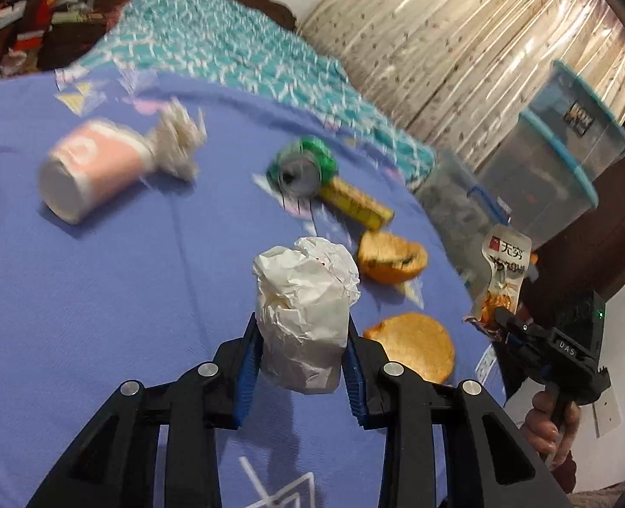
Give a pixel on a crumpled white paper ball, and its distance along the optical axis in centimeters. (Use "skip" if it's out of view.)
(308, 307), 9.1 cm
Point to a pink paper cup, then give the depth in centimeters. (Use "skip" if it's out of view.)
(88, 169), 12.6 cm
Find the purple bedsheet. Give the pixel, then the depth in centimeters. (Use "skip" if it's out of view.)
(114, 291), 13.7 cm
